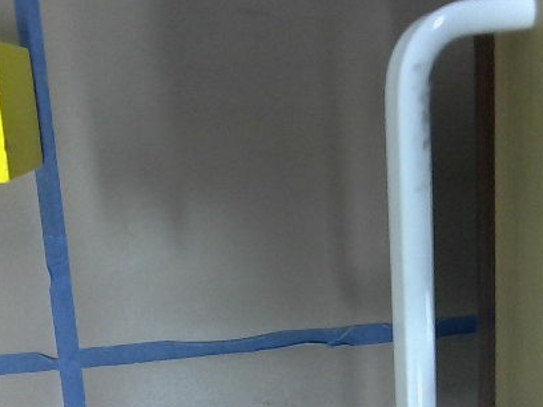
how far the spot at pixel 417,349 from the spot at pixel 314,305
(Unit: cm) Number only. 15.7
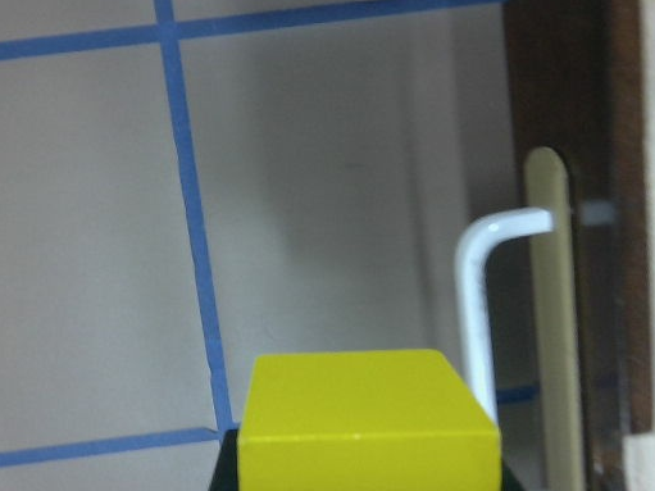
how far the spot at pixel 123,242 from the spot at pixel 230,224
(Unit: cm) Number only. 6.3
